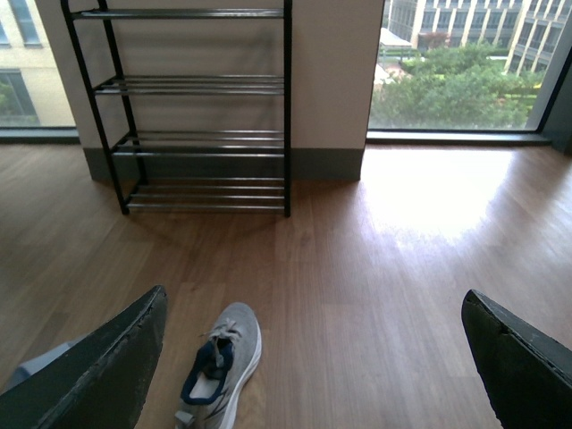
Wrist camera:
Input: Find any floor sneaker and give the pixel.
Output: <219, 362>
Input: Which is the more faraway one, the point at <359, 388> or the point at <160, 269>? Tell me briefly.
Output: the point at <160, 269>
